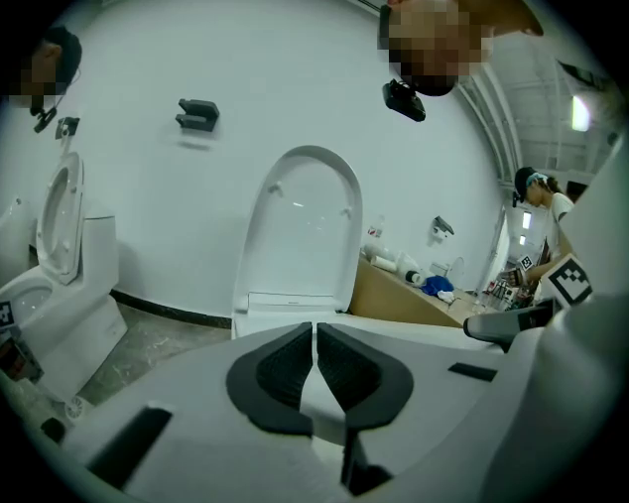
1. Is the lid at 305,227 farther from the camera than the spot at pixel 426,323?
yes
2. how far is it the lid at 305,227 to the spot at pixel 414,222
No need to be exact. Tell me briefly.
Roughly 36 in in a straight line.
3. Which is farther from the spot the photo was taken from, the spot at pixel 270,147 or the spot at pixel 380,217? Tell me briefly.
The spot at pixel 380,217, I'd say.
